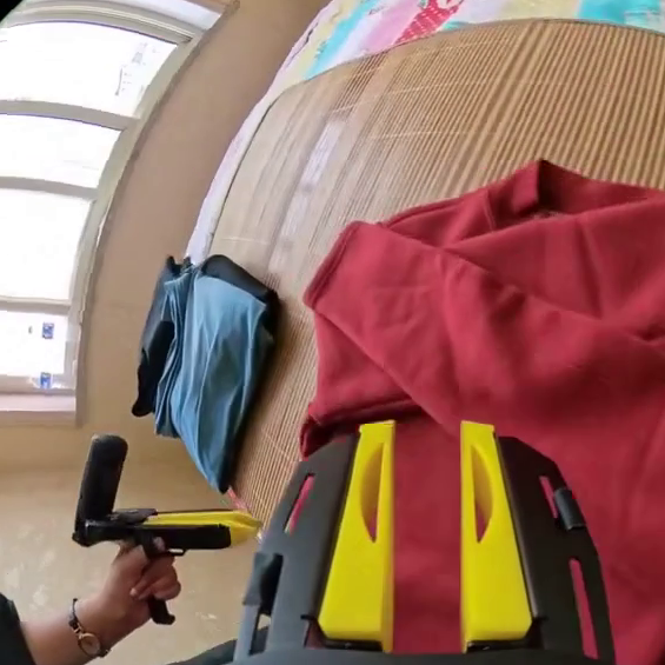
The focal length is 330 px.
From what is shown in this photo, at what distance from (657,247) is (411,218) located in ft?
0.689

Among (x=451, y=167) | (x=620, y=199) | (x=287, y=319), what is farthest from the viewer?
(x=287, y=319)

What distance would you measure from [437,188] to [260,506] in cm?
47.4

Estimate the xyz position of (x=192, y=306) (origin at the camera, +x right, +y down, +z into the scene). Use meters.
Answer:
(-0.241, -0.054, 0.574)

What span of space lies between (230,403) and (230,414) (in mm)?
18

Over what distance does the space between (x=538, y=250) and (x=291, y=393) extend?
331mm

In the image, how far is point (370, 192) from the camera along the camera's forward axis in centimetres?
40.8

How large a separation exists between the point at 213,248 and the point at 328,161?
0.411 meters

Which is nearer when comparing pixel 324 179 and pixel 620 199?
pixel 620 199

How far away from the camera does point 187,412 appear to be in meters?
0.536

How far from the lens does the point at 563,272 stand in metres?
0.195

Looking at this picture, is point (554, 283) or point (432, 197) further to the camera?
point (432, 197)

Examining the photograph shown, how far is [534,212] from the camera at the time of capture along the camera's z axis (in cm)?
23.8

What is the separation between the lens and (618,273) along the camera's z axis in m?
0.166

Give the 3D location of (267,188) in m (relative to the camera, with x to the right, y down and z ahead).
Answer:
(-0.130, -0.277, 0.637)

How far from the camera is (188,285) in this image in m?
0.596

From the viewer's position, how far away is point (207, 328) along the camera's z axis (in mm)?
513

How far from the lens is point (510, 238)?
0.226 meters

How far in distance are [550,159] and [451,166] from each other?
10.3 cm

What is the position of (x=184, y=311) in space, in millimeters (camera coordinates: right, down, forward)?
(-267, -50, 596)

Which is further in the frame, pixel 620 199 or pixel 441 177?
pixel 441 177

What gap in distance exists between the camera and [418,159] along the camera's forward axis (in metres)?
0.363

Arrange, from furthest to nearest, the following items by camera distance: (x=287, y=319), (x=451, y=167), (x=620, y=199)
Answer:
(x=287, y=319) → (x=451, y=167) → (x=620, y=199)
